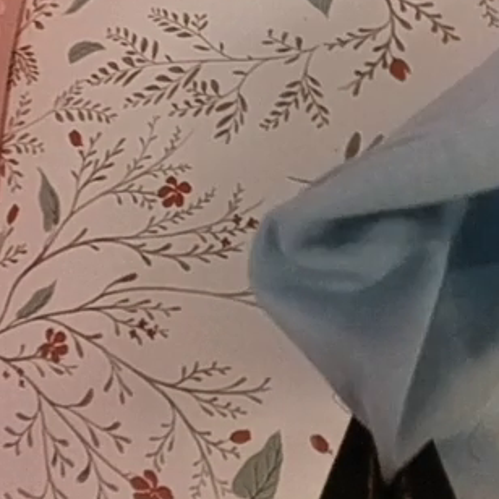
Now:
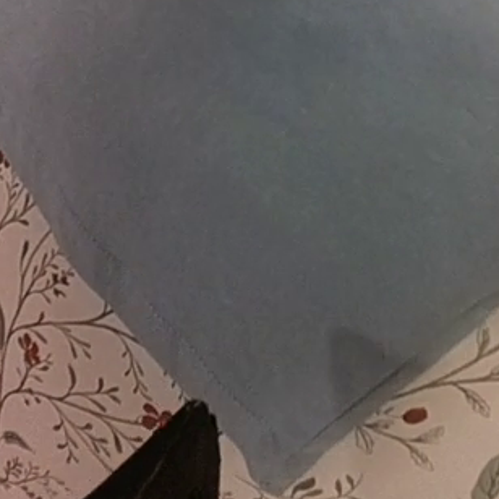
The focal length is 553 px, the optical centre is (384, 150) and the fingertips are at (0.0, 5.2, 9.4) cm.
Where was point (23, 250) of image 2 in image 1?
[123, 277]
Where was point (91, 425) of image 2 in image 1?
[68, 443]
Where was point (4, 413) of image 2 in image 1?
out of view
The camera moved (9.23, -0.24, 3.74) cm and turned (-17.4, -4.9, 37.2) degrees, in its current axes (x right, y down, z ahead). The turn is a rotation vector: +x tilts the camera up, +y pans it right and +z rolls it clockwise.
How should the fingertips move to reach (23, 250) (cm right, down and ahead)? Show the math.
In image 1: (123, 277)
Lens distortion: too large to triangulate
Estimated depth ≈ 19.3 cm
Right of the camera ≈ -14.9 cm
Down from the camera ≈ 4.1 cm
From the fingertips = (right, down, depth) - fingertips = (-14.9, 4.1, 19.3) - (0.0, 5.2, 9.4) = (-14.9, -1.1, 9.9) cm
Between the fingers? no
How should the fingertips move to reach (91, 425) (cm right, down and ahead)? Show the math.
In image 1: (68, 443)
Lens distortion: too large to triangulate
Estimated depth ≈ 19.6 cm
Right of the camera ≈ -12.7 cm
Down from the camera ≈ 11.9 cm
From the fingertips = (right, down, depth) - fingertips = (-12.7, 11.9, 19.6) - (0.0, 5.2, 9.4) = (-12.7, 6.7, 10.2) cm
Between the fingers? no
